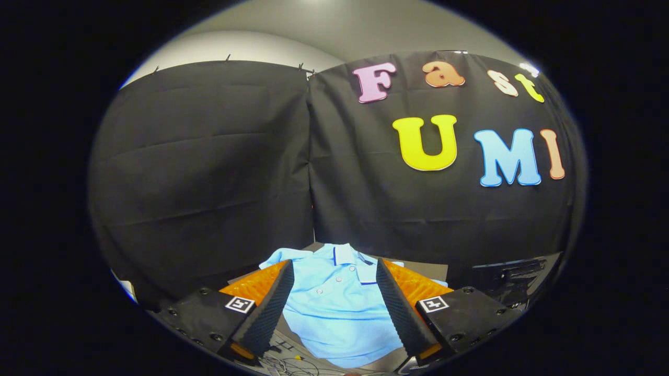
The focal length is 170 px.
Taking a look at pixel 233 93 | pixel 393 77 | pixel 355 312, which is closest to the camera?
pixel 355 312

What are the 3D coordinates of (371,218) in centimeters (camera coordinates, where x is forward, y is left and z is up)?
(89.5, -17.1, -14.1)

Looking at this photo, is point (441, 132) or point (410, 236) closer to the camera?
point (441, 132)

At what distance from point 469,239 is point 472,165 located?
0.41 m

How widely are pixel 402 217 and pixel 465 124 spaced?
64.5cm

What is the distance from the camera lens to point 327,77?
883 mm

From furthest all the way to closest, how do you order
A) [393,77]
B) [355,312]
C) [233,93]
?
[393,77] > [233,93] > [355,312]

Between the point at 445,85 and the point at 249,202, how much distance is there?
121.2 centimetres

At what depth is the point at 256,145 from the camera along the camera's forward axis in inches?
28.44

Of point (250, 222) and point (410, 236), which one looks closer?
point (250, 222)

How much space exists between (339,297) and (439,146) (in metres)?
0.81

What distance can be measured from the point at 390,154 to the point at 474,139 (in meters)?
0.45

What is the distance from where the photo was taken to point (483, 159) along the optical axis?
56.7cm

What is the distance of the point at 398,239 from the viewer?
2.777 ft

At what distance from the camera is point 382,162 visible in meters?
0.84

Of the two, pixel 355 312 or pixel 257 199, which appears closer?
pixel 355 312

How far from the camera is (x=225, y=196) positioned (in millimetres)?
622

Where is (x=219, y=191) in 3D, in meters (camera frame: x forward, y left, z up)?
(0.604, 0.510, 0.015)

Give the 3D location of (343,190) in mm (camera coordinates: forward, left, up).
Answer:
(913, -23, 29)

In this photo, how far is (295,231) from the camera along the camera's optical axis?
87.5 centimetres

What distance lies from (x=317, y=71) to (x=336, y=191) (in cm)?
112.6

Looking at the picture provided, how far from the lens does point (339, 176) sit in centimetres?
90.9

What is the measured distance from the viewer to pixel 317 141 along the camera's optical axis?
3.056 ft
